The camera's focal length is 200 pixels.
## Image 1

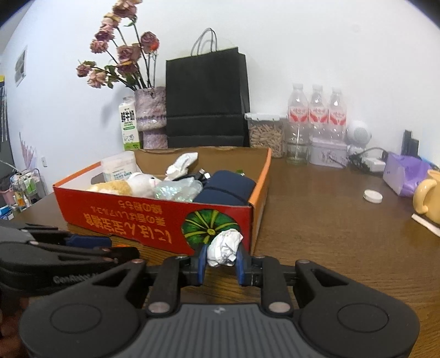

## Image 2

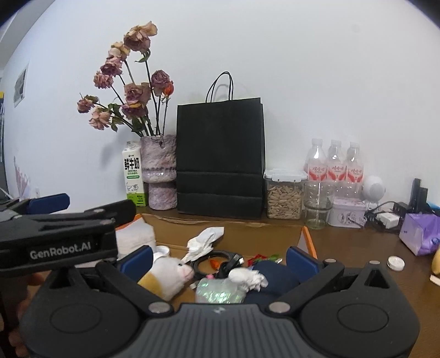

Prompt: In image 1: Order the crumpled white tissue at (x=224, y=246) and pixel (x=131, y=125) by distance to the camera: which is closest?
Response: The crumpled white tissue at (x=224, y=246).

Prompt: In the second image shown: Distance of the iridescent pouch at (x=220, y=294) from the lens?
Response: 8.3 inches.

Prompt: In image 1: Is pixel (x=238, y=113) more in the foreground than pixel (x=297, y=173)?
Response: Nope.

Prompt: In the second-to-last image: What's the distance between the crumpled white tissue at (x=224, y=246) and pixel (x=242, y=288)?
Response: 2.9 inches.

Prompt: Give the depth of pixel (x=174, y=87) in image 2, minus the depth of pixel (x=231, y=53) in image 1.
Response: 6.9 inches.

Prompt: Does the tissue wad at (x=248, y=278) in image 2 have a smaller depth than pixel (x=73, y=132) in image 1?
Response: Yep.

